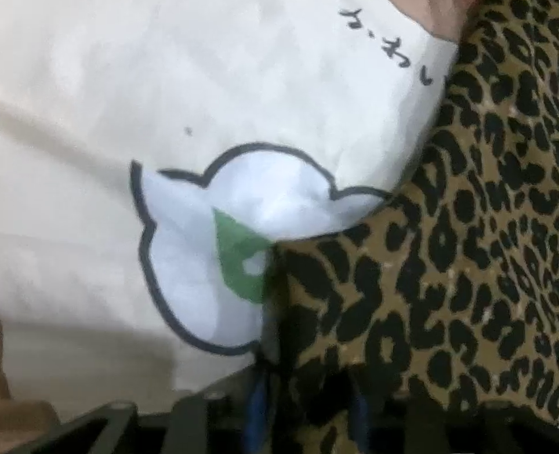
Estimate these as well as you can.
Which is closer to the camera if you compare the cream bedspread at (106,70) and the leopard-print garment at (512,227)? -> Pretty sure it's the cream bedspread.
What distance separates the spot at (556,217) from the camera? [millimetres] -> Maybe 241 millimetres.
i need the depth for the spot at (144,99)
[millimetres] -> Looks like 146 millimetres.
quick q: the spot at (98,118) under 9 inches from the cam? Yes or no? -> Yes.
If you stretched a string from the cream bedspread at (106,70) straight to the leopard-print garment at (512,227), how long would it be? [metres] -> It comes to 0.215 metres.
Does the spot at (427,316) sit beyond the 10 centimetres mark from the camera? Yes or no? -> Yes.
